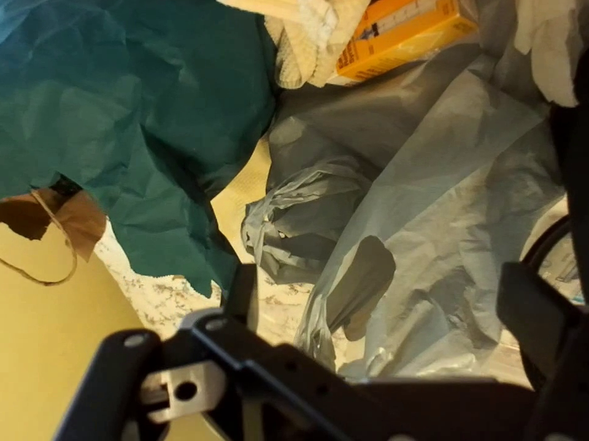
Please report the distance between the lens and the surface at (76, 287). Measure in centimetres. Format: JSON
Answer: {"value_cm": 106.2}
How far is the surface at (402, 365) located from the glossy orange box at (410, 40) (centimetres)? Format: JSON
Answer: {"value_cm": 25.3}
Camera distance of the glossy orange box at (410, 40) (centimetres)? Format: JSON
Answer: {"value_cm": 36.4}
20 cm — is the surface at (46, 183) closer than that to the camera? Format: JSON
Answer: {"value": false}
Camera distance of the surface at (423, 73) (centimetres)? Format: JSON
Answer: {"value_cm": 40.8}
